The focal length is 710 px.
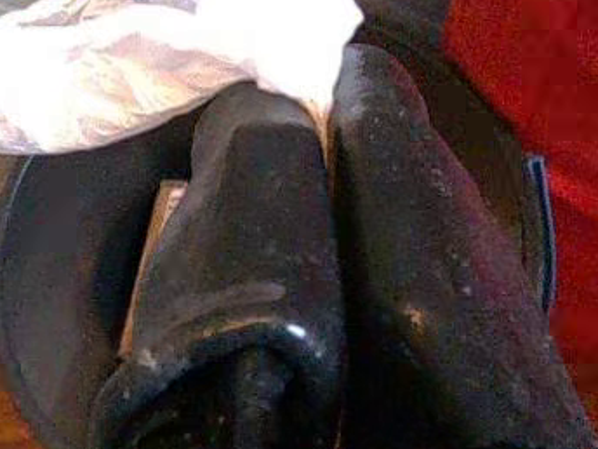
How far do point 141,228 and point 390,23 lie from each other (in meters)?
0.223

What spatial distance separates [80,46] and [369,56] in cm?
3.7

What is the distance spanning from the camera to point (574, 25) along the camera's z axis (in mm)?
271

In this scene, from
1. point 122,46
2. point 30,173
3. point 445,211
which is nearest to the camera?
point 445,211

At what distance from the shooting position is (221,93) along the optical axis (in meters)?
0.087

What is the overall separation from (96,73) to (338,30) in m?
0.032

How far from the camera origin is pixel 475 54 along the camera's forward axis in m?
0.336

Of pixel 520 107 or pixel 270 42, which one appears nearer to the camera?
pixel 270 42

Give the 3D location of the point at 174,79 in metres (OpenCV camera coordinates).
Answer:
(-0.016, -0.019, 0.089)

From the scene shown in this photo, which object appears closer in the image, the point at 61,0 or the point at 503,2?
the point at 61,0

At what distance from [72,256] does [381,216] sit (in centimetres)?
40.9

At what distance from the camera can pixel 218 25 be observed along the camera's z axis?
82mm

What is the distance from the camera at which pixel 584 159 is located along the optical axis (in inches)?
13.51

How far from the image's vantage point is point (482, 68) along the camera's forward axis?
1.105ft

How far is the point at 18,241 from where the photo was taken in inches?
15.39

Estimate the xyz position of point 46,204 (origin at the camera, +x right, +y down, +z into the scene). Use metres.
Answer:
(-0.149, -0.012, 0.413)

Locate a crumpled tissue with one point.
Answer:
(152, 13)

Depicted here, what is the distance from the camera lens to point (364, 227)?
0.061m
